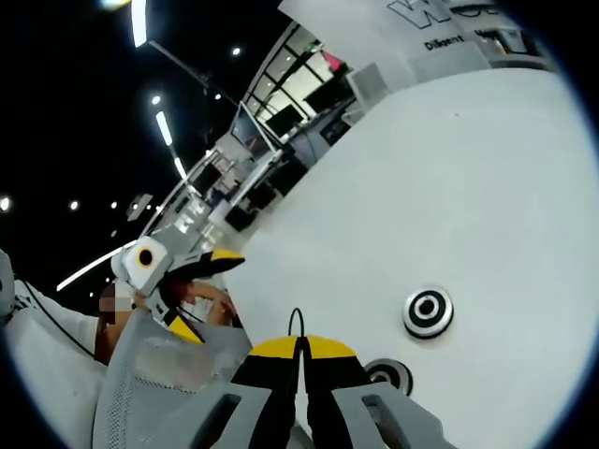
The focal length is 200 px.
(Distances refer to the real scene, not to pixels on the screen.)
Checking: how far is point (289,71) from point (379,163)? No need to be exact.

roughly 4.0 m

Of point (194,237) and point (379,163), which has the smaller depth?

point (379,163)

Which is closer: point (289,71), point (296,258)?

point (296,258)

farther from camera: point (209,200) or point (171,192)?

point (171,192)

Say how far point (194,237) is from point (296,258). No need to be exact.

roughly 5.5 m

